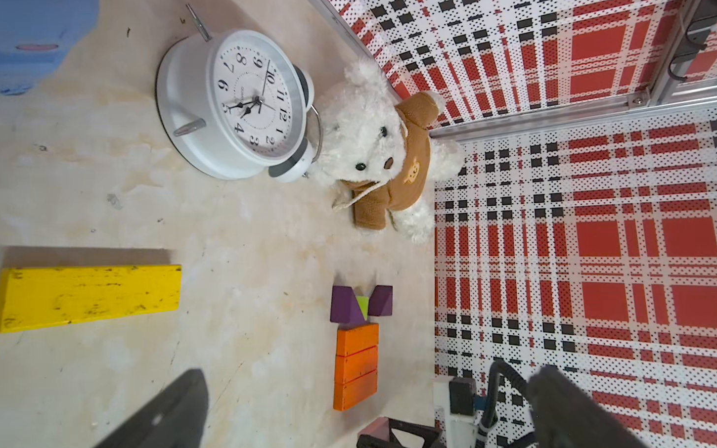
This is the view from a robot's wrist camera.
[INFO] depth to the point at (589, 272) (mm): 666
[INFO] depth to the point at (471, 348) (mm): 762
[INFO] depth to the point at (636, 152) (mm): 650
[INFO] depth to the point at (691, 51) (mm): 452
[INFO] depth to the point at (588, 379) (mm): 648
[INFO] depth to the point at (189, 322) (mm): 267
